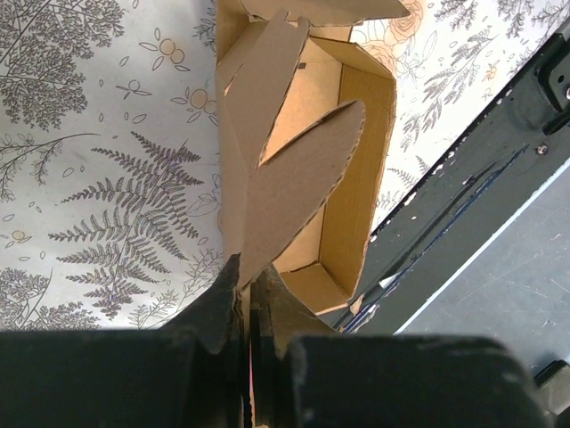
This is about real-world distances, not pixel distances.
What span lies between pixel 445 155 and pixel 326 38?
173 mm

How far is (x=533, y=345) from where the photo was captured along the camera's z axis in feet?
1.807

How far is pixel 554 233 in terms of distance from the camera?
44.7 cm

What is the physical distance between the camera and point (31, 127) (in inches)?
8.86

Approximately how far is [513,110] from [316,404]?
0.388 metres

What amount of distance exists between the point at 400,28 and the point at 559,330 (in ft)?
1.649

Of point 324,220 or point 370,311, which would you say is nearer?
point 324,220

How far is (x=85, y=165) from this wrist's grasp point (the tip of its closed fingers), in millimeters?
164

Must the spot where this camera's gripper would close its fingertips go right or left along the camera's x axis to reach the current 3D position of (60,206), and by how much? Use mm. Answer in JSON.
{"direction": "left", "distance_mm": 142}

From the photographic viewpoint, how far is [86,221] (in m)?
0.263

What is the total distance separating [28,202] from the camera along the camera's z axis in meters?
0.244

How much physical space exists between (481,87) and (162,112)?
257 mm

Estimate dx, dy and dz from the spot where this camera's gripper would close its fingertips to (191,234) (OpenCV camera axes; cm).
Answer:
(-6.1, -0.5, 14.7)

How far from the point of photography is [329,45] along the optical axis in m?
0.236

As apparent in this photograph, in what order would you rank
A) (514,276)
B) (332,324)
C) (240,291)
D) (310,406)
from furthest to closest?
(514,276) > (332,324) > (240,291) > (310,406)

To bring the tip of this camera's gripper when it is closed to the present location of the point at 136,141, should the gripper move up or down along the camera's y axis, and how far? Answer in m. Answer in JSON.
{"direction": "up", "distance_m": 0.069}

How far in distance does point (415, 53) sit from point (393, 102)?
0.271 feet

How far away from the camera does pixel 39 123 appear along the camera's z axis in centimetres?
22.6

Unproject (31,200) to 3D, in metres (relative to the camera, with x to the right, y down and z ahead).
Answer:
(-0.170, -0.009, 0.244)

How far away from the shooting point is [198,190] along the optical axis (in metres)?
0.282

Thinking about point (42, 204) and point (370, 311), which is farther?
point (370, 311)

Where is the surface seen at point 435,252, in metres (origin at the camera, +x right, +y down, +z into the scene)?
(0.151, 0.039, 0.396)

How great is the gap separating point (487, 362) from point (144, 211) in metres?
0.271

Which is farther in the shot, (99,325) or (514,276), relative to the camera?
(514,276)

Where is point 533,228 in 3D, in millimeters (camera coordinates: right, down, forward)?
(267, 16, 430)

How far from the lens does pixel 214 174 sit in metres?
0.281

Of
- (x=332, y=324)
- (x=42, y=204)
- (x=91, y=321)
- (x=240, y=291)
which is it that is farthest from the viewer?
(x=332, y=324)
